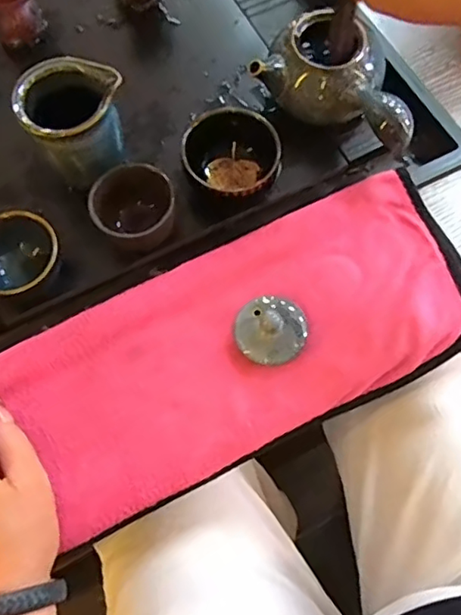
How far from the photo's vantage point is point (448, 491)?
44.6 cm

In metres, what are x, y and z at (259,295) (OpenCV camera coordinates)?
(0.021, -0.009, 0.407)

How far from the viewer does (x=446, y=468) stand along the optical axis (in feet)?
1.480

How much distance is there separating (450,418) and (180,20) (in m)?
0.429

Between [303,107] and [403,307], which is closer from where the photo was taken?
[403,307]

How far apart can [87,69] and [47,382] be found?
0.220 m

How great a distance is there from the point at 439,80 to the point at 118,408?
37.6cm

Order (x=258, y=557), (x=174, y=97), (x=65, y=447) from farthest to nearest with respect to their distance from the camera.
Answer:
1. (x=174, y=97)
2. (x=258, y=557)
3. (x=65, y=447)

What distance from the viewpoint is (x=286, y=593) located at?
17.53 inches

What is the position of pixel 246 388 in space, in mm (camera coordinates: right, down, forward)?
(11, 54, 385)

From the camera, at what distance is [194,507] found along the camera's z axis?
436 millimetres

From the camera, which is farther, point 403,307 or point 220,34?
point 220,34

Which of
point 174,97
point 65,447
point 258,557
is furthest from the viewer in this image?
point 174,97

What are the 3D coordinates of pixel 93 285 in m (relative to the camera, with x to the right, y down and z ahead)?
(-0.108, -0.017, 0.458)

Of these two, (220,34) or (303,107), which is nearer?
(303,107)

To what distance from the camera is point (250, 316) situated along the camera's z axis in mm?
393

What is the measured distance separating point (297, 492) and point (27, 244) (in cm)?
51.2

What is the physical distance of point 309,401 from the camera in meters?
0.386

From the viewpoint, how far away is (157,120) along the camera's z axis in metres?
0.499

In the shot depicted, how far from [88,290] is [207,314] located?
0.365 feet

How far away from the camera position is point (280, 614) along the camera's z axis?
1.387 ft

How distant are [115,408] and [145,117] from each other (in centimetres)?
25.8

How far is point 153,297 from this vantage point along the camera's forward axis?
41.3 centimetres
